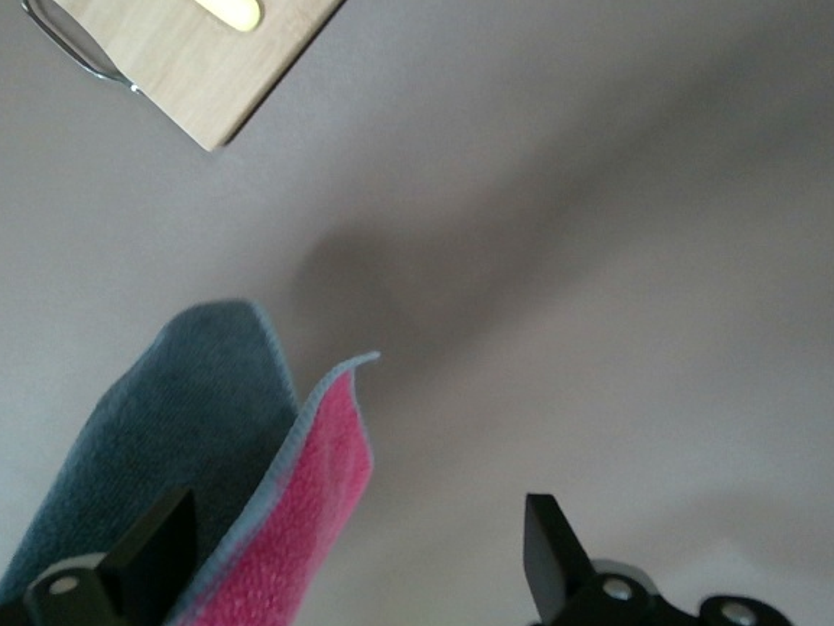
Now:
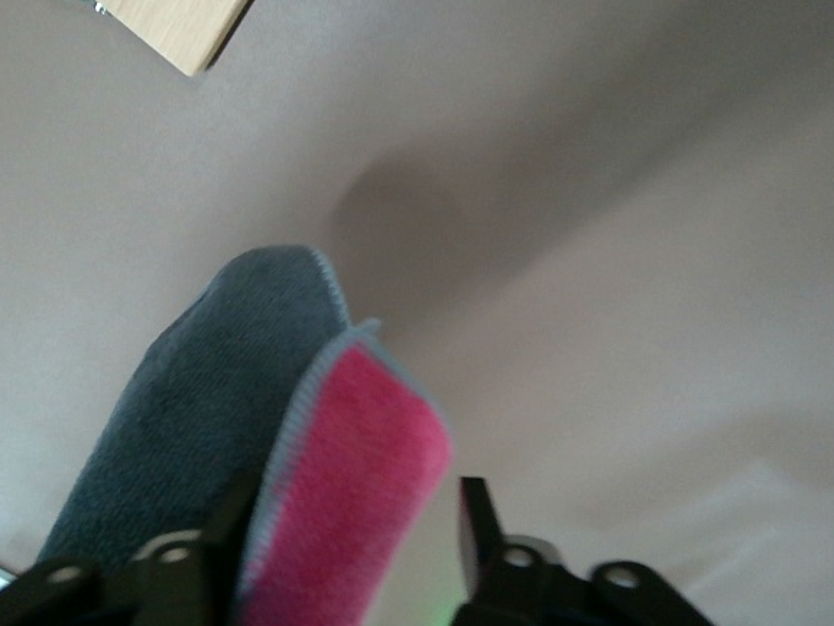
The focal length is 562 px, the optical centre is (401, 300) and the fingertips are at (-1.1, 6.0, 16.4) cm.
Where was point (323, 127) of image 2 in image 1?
[324, 203]
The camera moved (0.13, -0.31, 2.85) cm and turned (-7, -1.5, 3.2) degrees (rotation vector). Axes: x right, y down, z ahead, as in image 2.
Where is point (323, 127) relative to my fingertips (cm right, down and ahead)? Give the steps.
Match in image 1: (324, 203)
Lens distortion: small
Corrected for the turn = (324, 203) rotated by (7, 1.5, -3.2) degrees = (330, 135)
Disparity in y = 135 - 127 = 8 px, too small to triangulate
Estimated depth ≈ 36.6 cm
Right of the camera = (x - centre x) × depth / focal length = (323 - 401) × 36.6 / 562 = -5.1 cm
Down from the camera = (y - centre y) × depth / focal length = (127 - 300) × 36.6 / 562 = -11.3 cm
Offset = (right, down, depth) - fingertips = (-5.1, -11.3, 36.6) - (-1.1, 6.0, 16.4) = (-4.0, -17.3, 20.2) cm
Would the fingertips close on that exact spot? no
